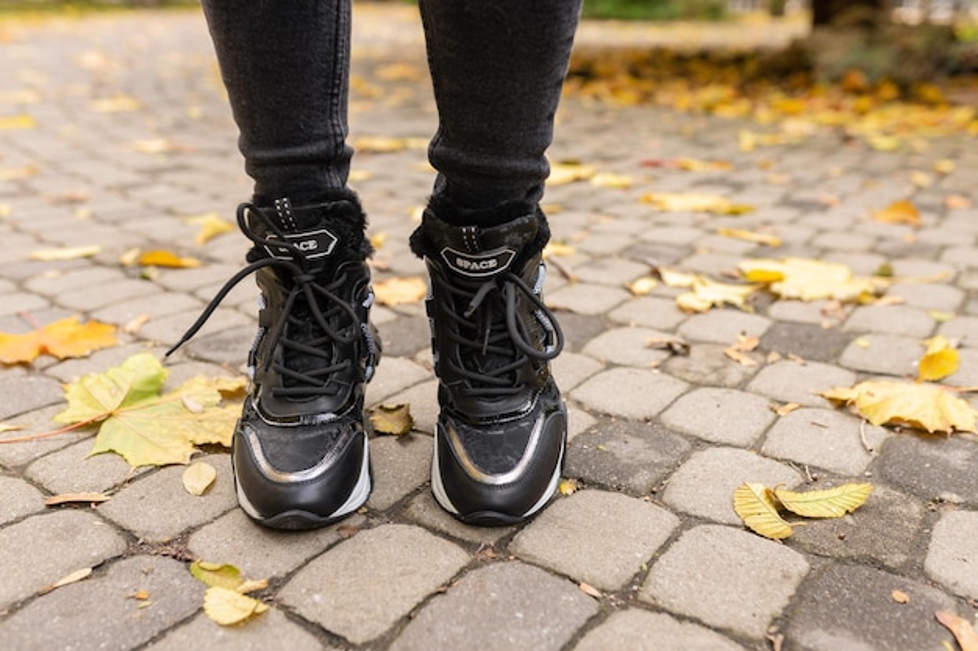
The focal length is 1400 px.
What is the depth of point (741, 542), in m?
0.96
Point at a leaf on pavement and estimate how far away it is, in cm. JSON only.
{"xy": [147, 412], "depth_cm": 112.3}
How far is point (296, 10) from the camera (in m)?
0.95
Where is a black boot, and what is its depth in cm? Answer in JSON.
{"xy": [306, 364], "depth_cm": 101.4}
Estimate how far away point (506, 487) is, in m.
0.97
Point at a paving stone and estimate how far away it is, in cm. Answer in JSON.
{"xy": [358, 586], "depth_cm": 91.7}
